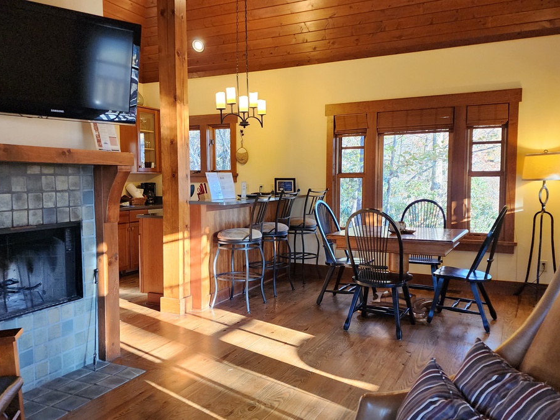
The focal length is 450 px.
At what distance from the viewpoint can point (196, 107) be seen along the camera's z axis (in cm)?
636

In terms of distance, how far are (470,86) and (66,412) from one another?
4791mm

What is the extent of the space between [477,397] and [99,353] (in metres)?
2.59

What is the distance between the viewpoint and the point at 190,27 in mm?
5681

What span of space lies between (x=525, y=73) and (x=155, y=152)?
487 cm

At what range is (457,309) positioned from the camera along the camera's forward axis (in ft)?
12.5

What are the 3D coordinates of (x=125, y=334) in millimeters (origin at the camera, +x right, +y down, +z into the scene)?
(-1234, 992, 3519)

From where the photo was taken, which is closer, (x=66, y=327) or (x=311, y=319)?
(x=66, y=327)

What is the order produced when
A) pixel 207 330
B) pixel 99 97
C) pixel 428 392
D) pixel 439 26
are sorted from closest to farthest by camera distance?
pixel 428 392
pixel 99 97
pixel 207 330
pixel 439 26

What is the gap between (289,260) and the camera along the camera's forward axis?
521 centimetres

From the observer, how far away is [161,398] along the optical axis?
2.50 meters

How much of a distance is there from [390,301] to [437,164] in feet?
5.95

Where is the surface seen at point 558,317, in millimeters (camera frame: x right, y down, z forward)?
(722, 280, 1183)

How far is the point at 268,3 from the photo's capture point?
5.14m

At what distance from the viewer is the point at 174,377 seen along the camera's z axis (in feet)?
9.09

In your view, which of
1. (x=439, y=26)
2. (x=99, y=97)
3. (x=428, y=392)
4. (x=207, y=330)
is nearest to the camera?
(x=428, y=392)

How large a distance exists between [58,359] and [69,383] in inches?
6.9

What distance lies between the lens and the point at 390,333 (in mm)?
3583

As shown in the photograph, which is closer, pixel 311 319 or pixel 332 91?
pixel 311 319

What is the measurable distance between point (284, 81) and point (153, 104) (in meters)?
2.21

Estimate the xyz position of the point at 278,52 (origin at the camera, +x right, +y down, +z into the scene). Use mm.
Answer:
(-27, -2001, 5674)

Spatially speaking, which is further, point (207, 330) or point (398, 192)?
point (398, 192)

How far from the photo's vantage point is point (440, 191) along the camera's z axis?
204 inches
